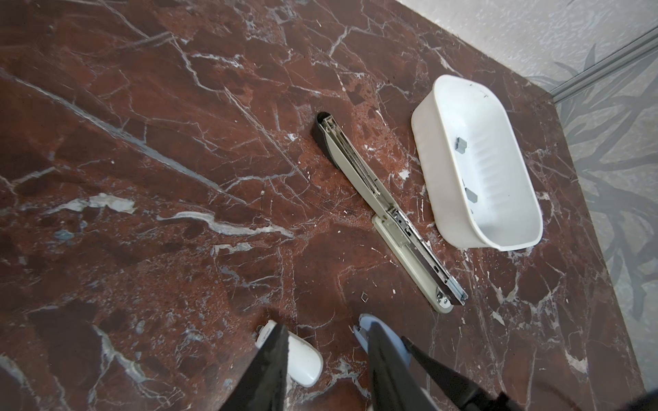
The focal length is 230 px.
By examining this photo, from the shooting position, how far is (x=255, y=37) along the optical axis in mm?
307

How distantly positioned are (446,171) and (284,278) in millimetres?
241

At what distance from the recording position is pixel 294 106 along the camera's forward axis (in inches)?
11.87

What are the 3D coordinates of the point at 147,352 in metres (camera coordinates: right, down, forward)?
(-0.143, 0.110, 0.183)

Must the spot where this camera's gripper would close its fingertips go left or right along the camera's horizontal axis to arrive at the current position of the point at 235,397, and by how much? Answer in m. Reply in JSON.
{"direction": "left", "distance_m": 0.023}

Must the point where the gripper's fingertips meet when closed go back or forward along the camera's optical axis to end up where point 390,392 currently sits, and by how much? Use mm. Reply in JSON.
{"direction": "back", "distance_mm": 32}

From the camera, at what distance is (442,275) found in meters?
0.289

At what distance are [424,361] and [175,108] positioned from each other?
33.4 cm

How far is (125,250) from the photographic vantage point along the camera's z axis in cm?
19.5

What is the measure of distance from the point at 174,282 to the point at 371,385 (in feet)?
0.620

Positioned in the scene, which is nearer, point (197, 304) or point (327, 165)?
point (197, 304)

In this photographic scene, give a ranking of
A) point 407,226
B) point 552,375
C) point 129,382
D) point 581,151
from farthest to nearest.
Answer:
1. point 581,151
2. point 552,375
3. point 407,226
4. point 129,382

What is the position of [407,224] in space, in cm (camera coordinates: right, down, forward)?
(10.0, 2.4, 29.0)

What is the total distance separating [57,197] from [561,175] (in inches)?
33.92

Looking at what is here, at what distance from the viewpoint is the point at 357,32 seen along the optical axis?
0.393m

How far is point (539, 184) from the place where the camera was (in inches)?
19.65

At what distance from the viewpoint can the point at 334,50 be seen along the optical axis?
359mm

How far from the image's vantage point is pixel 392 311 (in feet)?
0.910

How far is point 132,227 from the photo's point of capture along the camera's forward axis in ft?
0.659

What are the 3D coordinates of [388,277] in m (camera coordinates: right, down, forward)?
(0.075, 0.085, 0.288)

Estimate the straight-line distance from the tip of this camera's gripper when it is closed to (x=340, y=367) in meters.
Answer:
0.178

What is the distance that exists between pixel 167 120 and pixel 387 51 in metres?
0.368

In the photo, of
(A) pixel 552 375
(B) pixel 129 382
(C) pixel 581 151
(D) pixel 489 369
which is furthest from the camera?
(C) pixel 581 151

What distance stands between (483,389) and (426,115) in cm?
30.2

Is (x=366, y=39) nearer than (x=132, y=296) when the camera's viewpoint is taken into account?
No

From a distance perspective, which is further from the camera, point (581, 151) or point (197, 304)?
point (581, 151)

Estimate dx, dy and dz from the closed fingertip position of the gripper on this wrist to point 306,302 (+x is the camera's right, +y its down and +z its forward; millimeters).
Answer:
(-22, 46, 147)
